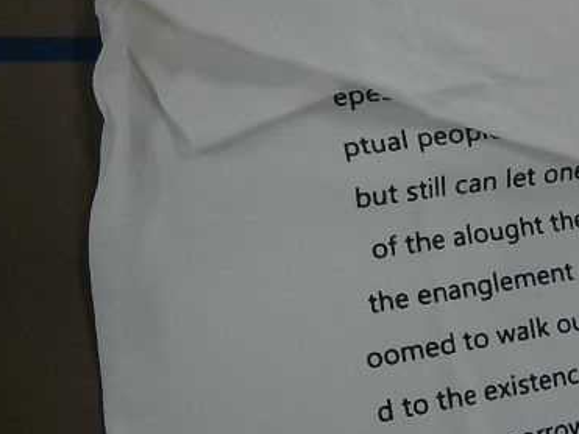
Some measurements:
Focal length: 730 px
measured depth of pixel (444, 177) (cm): 31.3
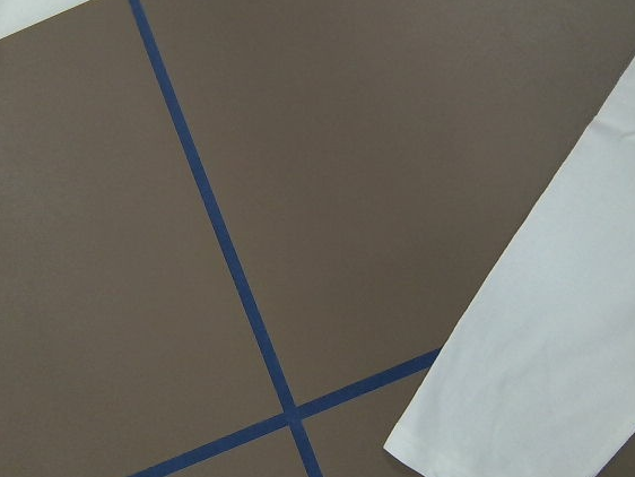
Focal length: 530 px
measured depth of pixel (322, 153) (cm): 42.5
